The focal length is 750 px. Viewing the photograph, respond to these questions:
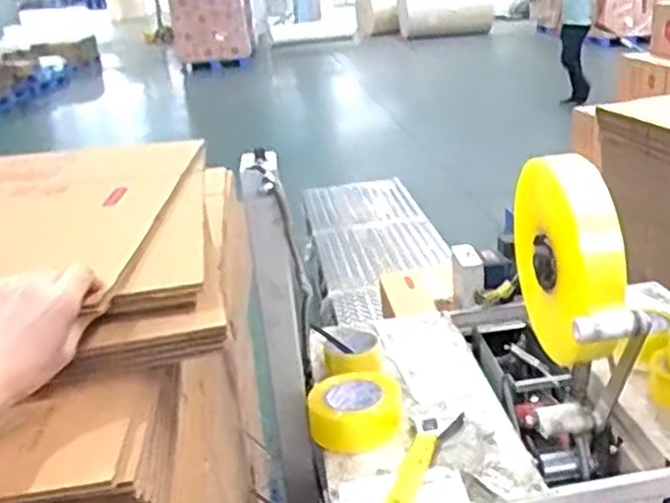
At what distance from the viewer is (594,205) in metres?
0.821

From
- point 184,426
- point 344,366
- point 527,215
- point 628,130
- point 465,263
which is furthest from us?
point 628,130

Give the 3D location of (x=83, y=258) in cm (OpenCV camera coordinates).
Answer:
(-38.8, 1.1, 121.6)

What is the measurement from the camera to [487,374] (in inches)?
46.63

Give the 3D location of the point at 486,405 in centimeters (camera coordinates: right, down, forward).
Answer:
(22.6, 22.9, 109.4)

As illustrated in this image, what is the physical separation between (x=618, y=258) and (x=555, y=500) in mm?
305

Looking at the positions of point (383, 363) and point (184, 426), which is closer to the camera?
point (184, 426)

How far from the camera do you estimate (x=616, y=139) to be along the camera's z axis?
5.714 feet

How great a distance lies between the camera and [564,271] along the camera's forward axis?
0.869 metres

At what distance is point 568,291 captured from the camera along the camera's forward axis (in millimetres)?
855

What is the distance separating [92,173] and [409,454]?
62.6cm

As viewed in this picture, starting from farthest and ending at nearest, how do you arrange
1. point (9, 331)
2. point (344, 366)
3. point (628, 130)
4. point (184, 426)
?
1. point (628, 130)
2. point (344, 366)
3. point (184, 426)
4. point (9, 331)

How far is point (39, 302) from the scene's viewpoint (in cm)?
56.8

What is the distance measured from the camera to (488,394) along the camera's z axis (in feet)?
3.724

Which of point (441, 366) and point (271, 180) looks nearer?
point (271, 180)

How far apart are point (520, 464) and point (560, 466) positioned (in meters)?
0.125

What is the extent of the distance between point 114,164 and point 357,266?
5.631ft

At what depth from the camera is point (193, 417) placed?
785 mm

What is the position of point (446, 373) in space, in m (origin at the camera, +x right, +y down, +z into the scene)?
(0.177, 0.194, 1.173)

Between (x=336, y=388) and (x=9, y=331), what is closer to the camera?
(x=9, y=331)

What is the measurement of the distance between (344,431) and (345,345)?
0.786 ft

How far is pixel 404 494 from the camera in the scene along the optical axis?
0.885m

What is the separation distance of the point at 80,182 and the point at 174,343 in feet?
1.973
